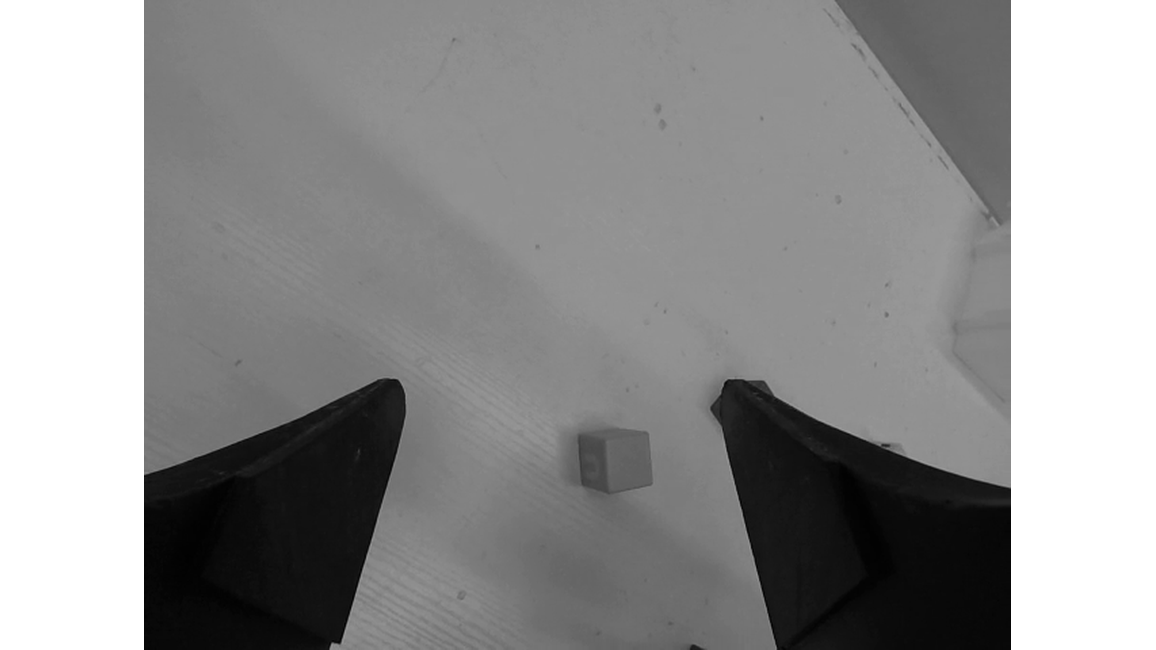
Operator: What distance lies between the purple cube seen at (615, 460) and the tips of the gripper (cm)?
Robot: about 14.1cm
